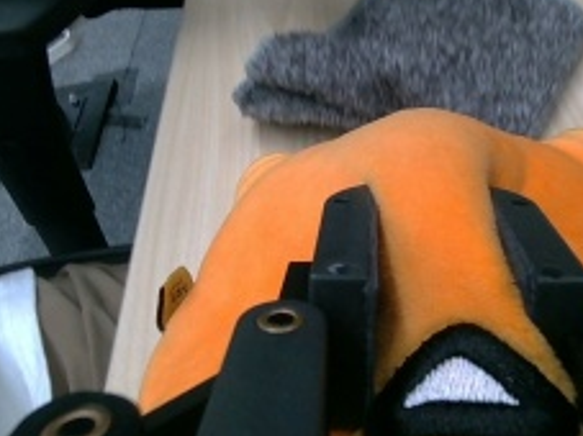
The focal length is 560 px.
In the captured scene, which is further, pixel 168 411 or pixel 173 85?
pixel 173 85

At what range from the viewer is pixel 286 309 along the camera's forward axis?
71 millimetres

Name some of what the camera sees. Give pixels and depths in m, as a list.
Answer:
- orange plush [430, 157]: 0.097 m

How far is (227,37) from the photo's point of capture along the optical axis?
364mm

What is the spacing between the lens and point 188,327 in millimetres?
96

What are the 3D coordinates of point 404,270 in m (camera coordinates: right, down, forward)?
(0.017, 0.008, 0.082)

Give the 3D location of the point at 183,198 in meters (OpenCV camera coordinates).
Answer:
(-0.052, -0.010, 0.288)

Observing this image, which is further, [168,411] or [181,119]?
[181,119]

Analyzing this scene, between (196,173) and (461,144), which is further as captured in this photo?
(196,173)

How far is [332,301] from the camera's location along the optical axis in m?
0.072

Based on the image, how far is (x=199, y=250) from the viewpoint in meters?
0.266

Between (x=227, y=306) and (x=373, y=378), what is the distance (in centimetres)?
2.8

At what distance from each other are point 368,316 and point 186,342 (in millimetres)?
35

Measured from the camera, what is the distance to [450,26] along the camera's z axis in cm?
28.0

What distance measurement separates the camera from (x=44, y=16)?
0.335 m

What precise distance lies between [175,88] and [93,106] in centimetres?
117.9

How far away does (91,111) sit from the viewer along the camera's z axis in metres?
1.425

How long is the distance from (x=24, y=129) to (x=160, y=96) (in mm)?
1020
